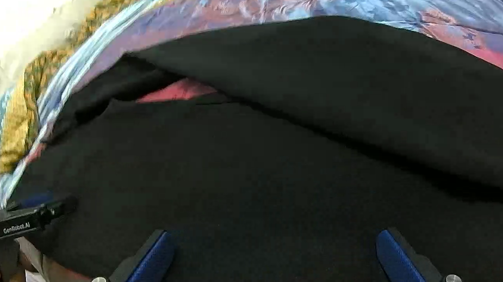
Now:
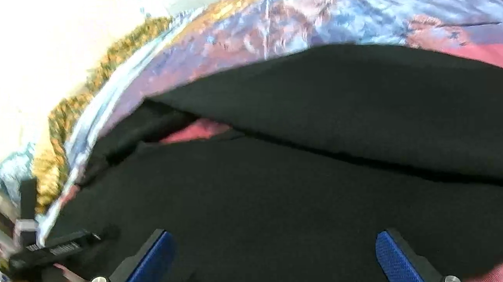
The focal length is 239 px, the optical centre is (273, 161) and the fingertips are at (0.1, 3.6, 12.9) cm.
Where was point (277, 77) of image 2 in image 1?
[277, 42]
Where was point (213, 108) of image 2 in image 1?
[201, 69]
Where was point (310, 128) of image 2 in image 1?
[311, 103]
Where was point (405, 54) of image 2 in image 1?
[423, 41]
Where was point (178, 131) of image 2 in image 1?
[156, 91]
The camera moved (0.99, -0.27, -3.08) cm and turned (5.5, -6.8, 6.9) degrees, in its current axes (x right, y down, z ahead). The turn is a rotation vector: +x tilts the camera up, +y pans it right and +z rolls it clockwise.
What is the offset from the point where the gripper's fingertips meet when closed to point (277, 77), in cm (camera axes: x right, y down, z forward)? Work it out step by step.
Match in image 1: (277, 42)
Lens distortion: too large to triangulate
Depth: about 23.0 cm
Right of the camera: about 0.4 cm
Down from the camera: about -8.5 cm
From the fingertips = (right, down, depth) - fingertips = (0.4, -8.5, 23.0) - (0.1, 3.6, 12.9) = (0.3, -12.1, 10.1) cm
Is that point where the fingertips would close? no
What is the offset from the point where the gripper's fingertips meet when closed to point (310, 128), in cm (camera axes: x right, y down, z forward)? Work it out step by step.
Match in image 1: (311, 103)
Lens distortion: small
Corrected for the turn = (311, 103) rotated by (-5.5, 6.8, -6.9) degrees = (334, 120)
Parallax in x = 334 - 310 = 24 px
Pixels from centre = 334 - 273 = 61 px
Depth = (focal length * move right - pixels from centre * move ahead) / parallax = (239 * 0.99 - 61 * (-3.08)) / 24 = (236.61 - (-187.88)) / 24 = 424.49 / 24 = 17.7 cm
Right of the camera = (x - centre x) * depth / focal length = (310 - 273) * 17.7 / 239 = 2.7 cm
Down from the camera = (y - centre y) * depth / focal length = (128 - 161) * 17.7 / 239 = -2.4 cm
From the fingertips = (right, down, depth) - fingertips = (2.7, -2.4, 17.7) - (0.1, 3.6, 12.9) = (2.6, -6.0, 4.8) cm
Is that point where the fingertips would close? no
